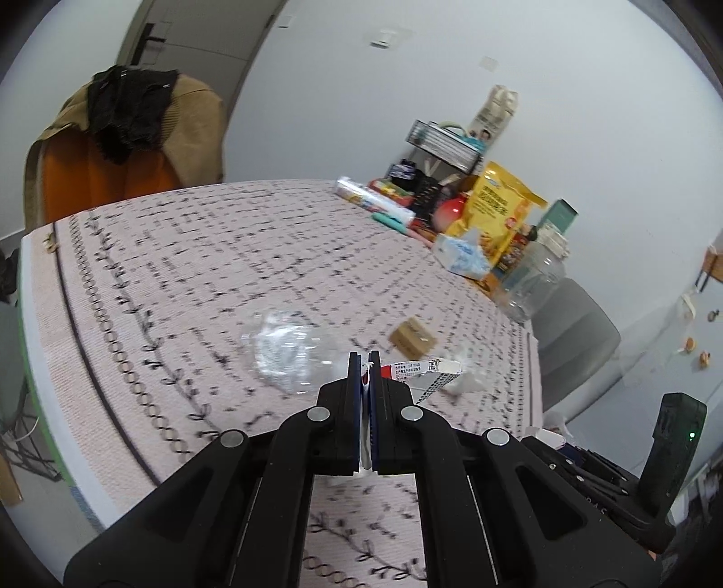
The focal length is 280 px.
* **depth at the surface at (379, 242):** 53.1 centimetres
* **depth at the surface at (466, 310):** 49.3 centimetres
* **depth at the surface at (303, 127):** 120.5 centimetres
